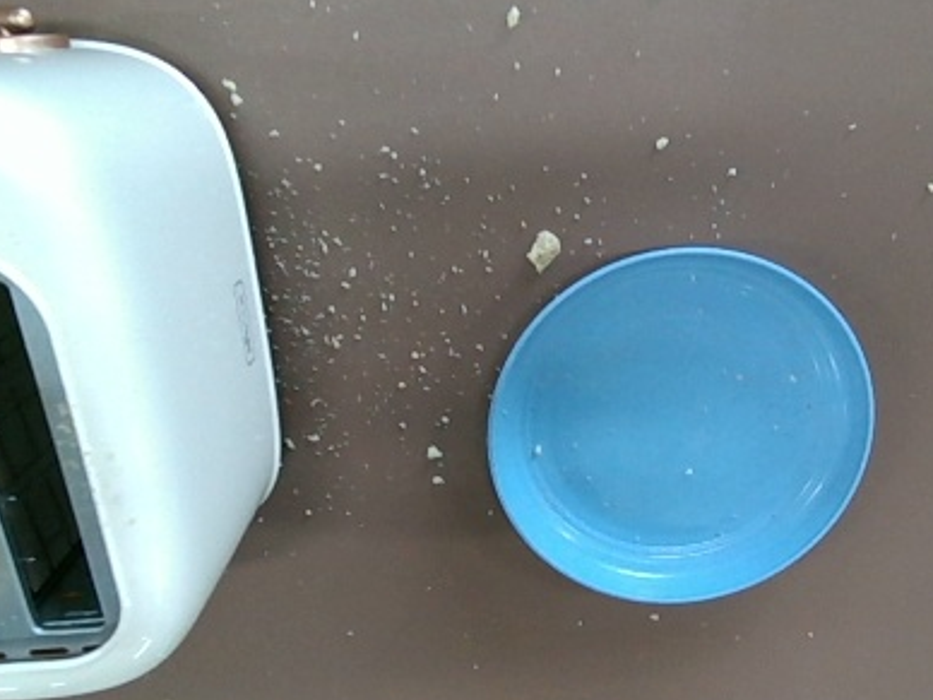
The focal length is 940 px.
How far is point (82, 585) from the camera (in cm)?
35.3
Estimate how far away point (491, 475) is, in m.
0.500
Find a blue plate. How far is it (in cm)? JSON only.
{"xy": [686, 405], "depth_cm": 48.7}
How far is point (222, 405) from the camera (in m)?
0.380
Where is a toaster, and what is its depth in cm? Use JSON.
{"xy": [30, 200], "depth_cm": 27.3}
